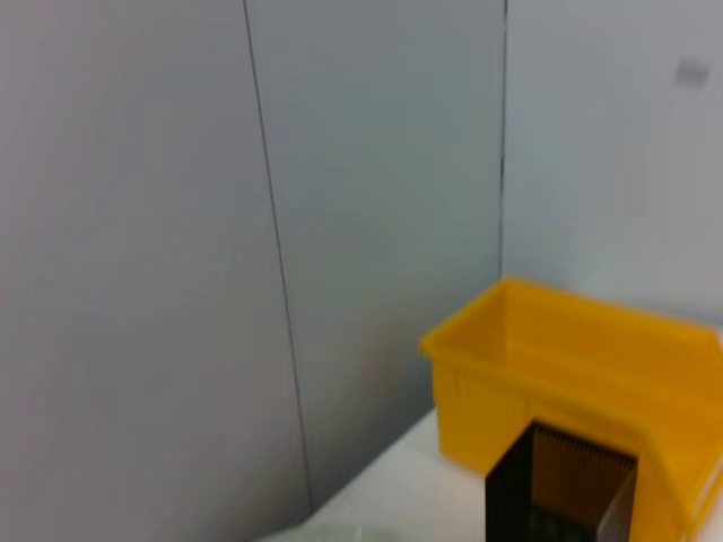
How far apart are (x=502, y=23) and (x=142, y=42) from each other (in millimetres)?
487

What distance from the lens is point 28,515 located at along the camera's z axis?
0.413m

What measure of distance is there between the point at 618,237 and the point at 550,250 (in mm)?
83

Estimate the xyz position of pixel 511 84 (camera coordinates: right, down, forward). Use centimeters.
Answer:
(18.4, -22.0, 80.4)

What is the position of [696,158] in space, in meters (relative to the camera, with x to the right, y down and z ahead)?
(0.362, -0.121, 0.731)

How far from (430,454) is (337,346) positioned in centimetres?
12.8

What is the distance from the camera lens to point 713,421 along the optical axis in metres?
0.546

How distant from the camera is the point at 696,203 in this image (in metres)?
0.750

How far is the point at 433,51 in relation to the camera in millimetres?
667

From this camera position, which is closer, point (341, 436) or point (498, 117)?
point (341, 436)

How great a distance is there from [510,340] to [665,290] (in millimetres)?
270

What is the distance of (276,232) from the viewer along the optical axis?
536 mm

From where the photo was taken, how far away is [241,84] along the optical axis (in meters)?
0.477

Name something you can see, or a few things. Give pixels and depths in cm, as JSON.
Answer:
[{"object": "trash can", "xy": [589, 383], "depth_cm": 61.2}]

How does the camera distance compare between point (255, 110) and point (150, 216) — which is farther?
point (255, 110)

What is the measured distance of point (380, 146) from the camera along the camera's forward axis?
2.053ft

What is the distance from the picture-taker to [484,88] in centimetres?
76.8

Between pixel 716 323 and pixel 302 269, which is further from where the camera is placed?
pixel 716 323
